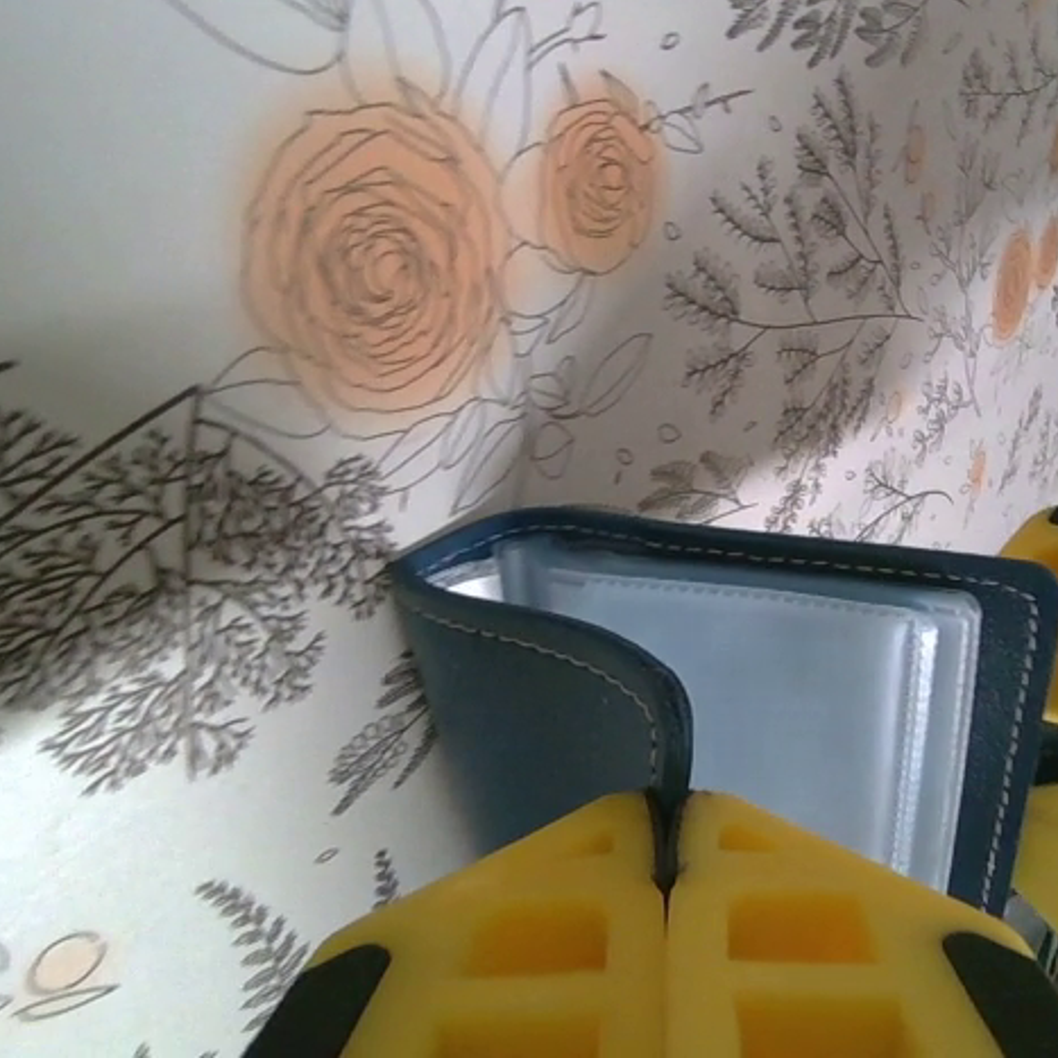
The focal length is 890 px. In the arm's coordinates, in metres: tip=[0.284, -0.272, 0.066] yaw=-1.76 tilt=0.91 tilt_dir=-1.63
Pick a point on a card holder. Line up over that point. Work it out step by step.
Card holder: at (551, 721)
Spot straight below the gripper: (362, 682)
Error right in the image ≈ 0.010 m
Error up in the image ≈ -0.001 m
Image right, in the arm's axes = (cos(yaw), sin(yaw)) = (cos(-1.76), sin(-1.76)) = (-0.188, -0.982)
Image up, in the arm's axes = (-sin(yaw), cos(yaw)) = (0.982, -0.188)
Move = error right · image right + error up · image up = 0.010 · (-0.188, -0.982) + (-0.001) · (0.982, -0.188) = (-0.003, -0.010) m
New position = tip + move = (0.284, -0.272) + (-0.003, -0.010) = (0.281, -0.282) m
Length of the move = √((-0.003)² + (-0.010)²) = 0.010 m
Lined up already (within 0.02 m)? 0.010 < 0.02, so yes
